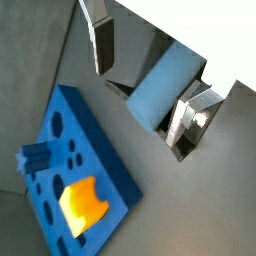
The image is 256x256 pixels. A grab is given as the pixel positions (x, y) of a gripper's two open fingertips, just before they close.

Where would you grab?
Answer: [[75, 174], [102, 231]]

